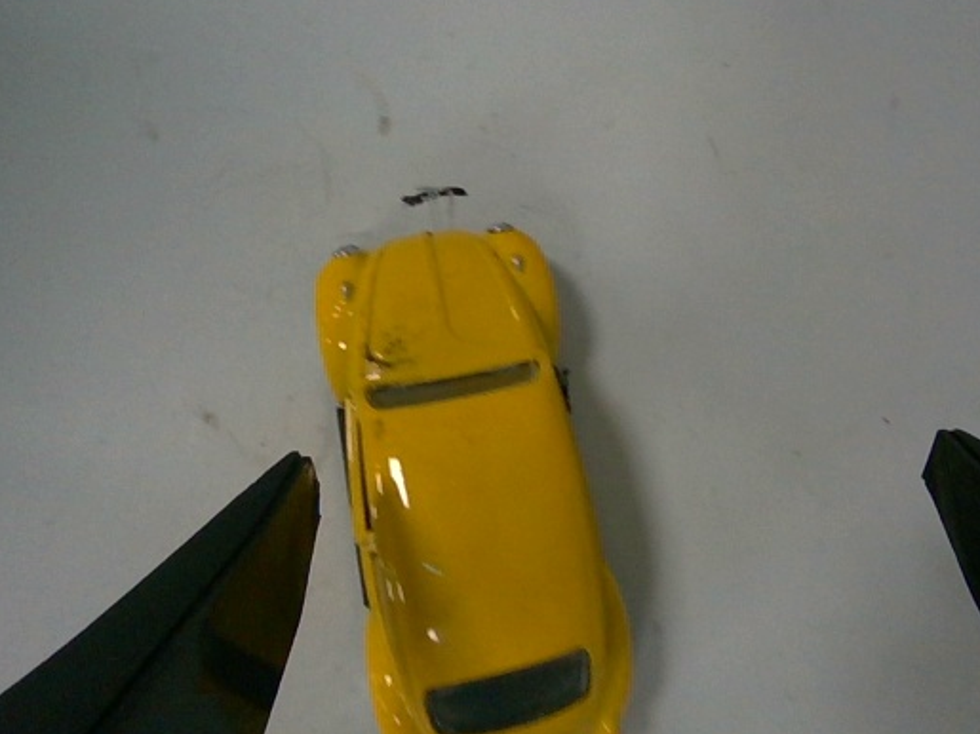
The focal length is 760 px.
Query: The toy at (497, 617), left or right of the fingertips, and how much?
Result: 1.3 cm left
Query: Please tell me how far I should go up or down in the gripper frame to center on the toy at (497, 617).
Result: 3.0 cm down
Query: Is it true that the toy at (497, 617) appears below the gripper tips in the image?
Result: yes
